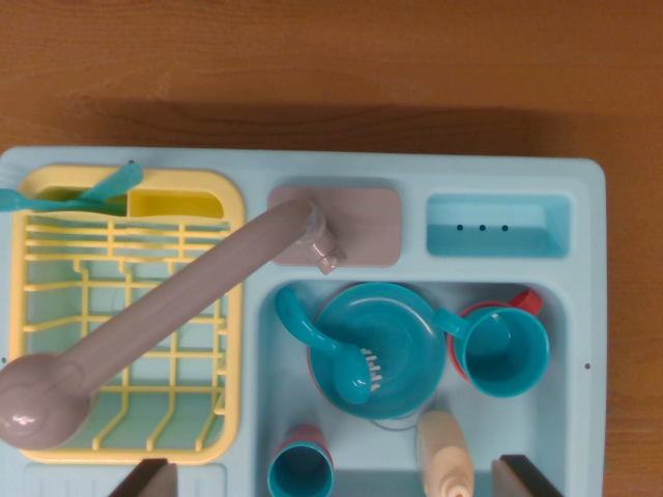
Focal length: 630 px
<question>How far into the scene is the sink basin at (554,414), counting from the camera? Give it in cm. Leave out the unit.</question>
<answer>42.8</answer>
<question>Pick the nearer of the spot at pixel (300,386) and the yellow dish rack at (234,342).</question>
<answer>yellow dish rack at (234,342)</answer>
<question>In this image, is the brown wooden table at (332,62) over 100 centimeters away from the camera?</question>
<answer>no</answer>
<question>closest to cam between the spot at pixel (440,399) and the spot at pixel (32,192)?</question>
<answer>spot at pixel (32,192)</answer>
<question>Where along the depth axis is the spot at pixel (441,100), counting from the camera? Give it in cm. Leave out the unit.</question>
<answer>50.9</answer>
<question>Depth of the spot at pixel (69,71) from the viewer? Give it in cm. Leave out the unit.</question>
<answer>50.5</answer>
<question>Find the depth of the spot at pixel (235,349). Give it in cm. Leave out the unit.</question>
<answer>39.6</answer>
